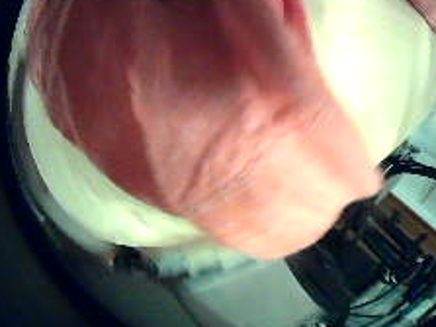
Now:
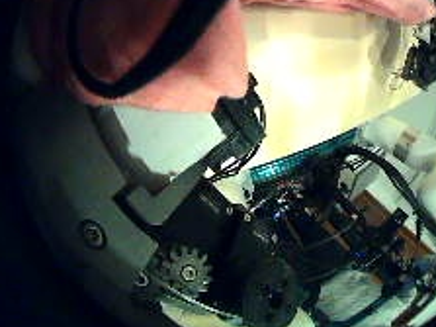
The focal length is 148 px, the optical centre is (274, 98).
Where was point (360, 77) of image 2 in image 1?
[423, 63]
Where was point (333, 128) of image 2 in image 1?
[392, 144]
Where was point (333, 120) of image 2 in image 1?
[394, 133]
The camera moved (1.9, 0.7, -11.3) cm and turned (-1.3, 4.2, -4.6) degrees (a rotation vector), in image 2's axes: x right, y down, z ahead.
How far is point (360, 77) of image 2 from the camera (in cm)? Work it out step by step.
Same point in image 1: (423, 63)
Lens distortion: too large to triangulate
Depth by eye ≈ 26.0 cm
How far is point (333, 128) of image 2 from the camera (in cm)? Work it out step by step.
Same point in image 1: (392, 144)
Lens distortion: too large to triangulate
Depth by eye ≈ 27.6 cm
